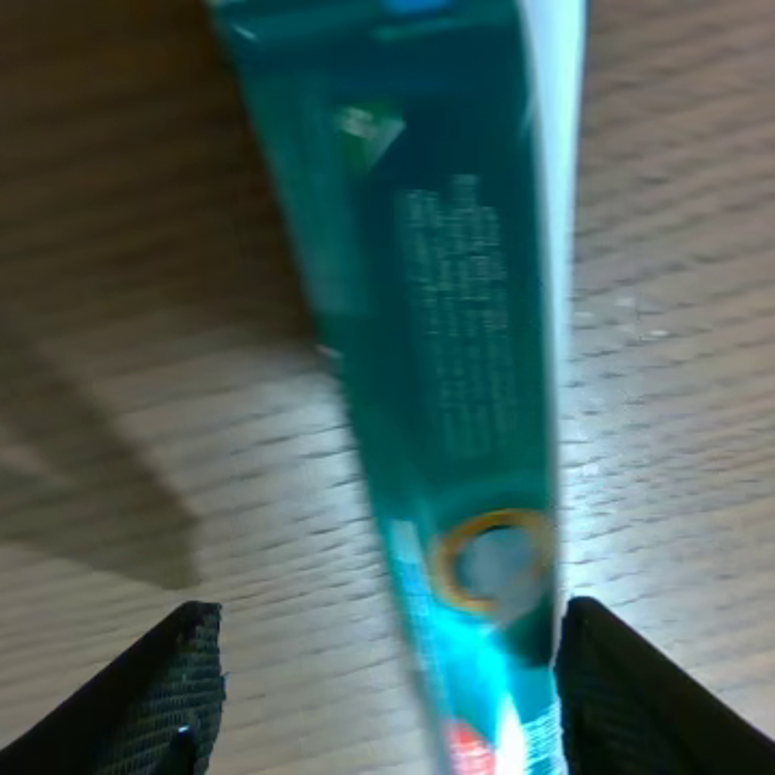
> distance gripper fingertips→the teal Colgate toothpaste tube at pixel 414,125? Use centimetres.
6.7cm
